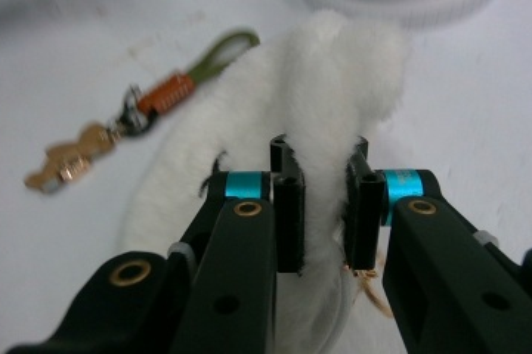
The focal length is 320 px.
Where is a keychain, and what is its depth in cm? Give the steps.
Location: (73, 157)
Edge pixels: (31, 188), (246, 31)
Apparent span = √((246 - 31)² + (188 - 31)²) = 266 px
Real span ≈ 18.0 cm
Distance from the camera = focal length · real span / apparent span = 320 · 18.0 / 266 = 21.7 cm
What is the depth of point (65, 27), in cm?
30.9
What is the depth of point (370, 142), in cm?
18.3
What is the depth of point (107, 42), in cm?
28.3
